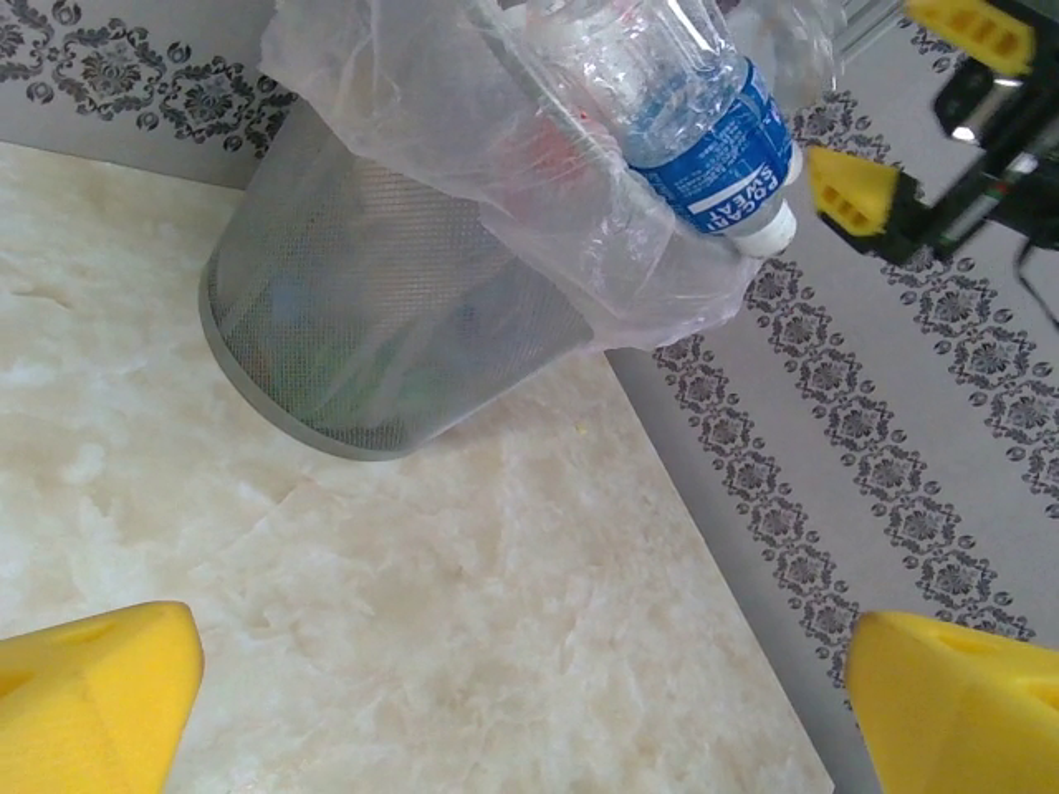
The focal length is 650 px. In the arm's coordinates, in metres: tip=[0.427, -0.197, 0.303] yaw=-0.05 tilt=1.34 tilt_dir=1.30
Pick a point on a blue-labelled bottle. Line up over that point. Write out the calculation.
Blue-labelled bottle: at (712, 149)
Going straight down, the gripper lands: below the image
Error right in the image ≈ 0.070 m
Error up in the image ≈ 0.220 m
Image right, in the arm's axes = (cos(yaw), sin(yaw)) = (cos(-0.05), sin(-0.05)) = (0.999, -0.050)
Image up, in the arm's axes = (-sin(yaw), cos(yaw)) = (0.050, 0.999)
Move = error right × image right + error up × image up = 0.070 × (0.999, -0.050) + 0.220 × (0.050, 0.999) = (0.081, 0.216) m
Goal = tip + move = (0.427, -0.197) + (0.081, 0.216) = (0.508, 0.019) m
Distance to move = √(0.081² + 0.216²) = 0.231 m
Lined up already (within 0.02 m)? 0.231 ≥ 0.02, so no
